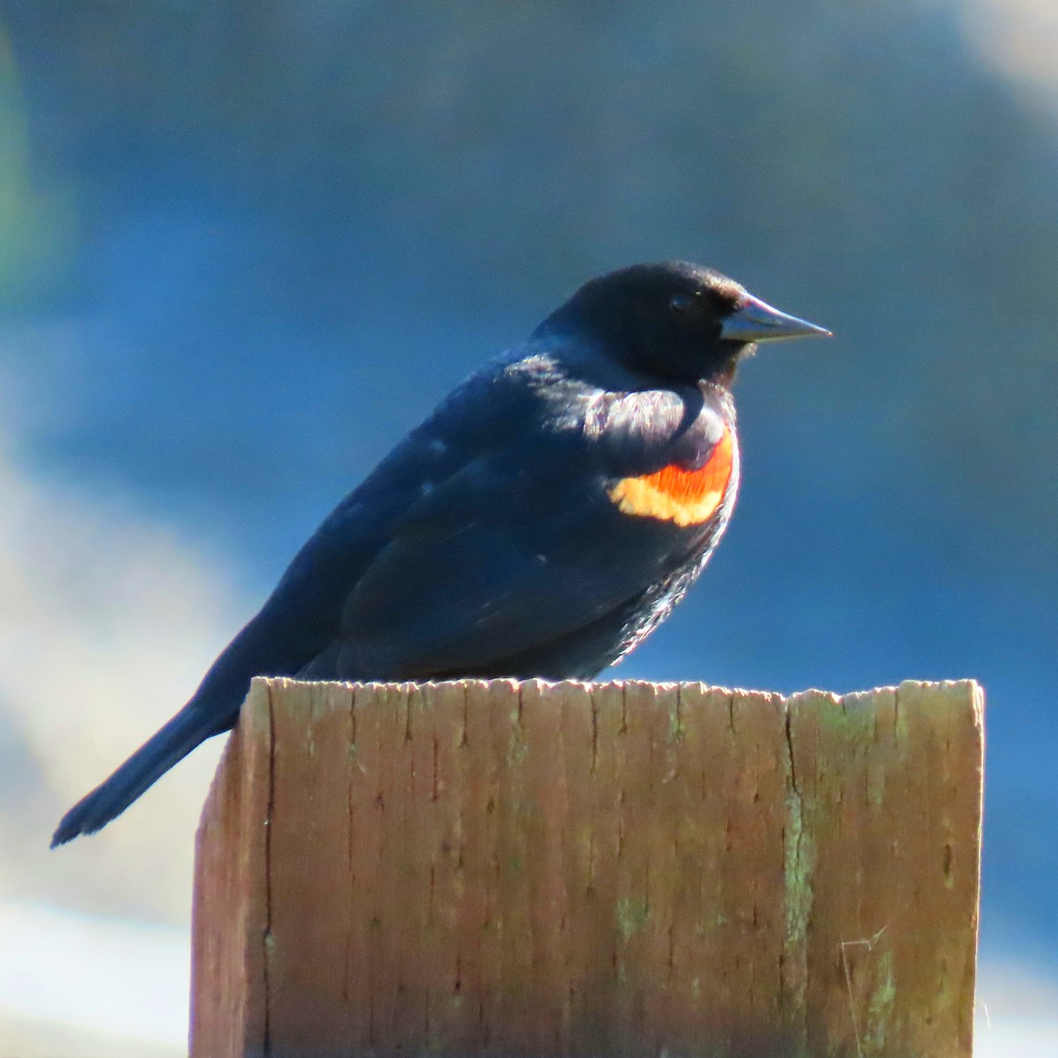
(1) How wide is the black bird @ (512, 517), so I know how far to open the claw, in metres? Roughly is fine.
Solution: 0.07 m
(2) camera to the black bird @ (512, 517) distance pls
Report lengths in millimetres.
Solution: 501 mm
